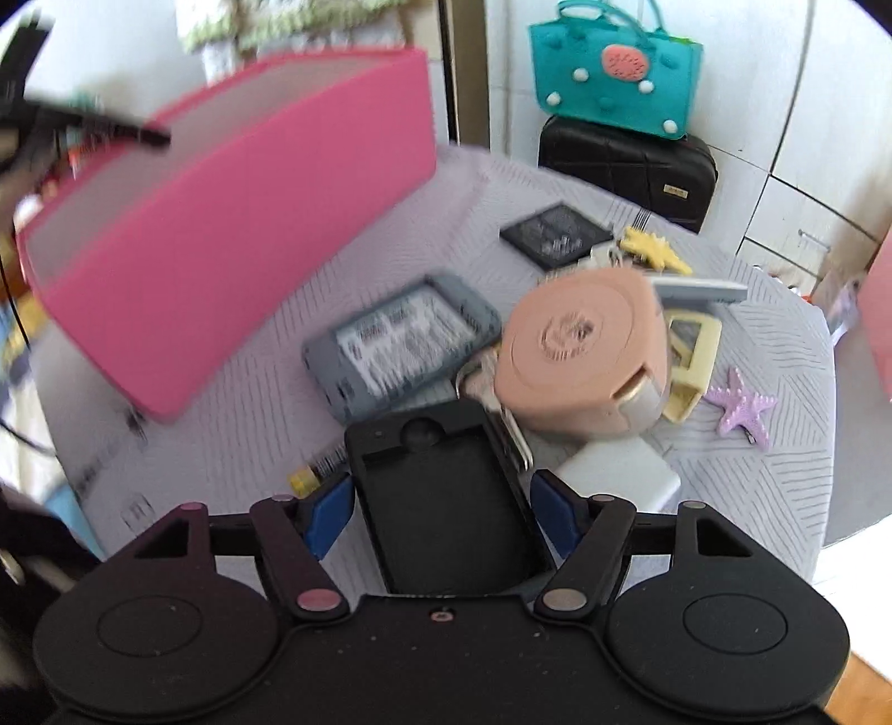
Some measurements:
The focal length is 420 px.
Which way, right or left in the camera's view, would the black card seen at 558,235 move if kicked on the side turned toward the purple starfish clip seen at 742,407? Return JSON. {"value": "left"}
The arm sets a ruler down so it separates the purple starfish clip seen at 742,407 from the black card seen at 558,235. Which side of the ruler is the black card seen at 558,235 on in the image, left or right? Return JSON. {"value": "left"}
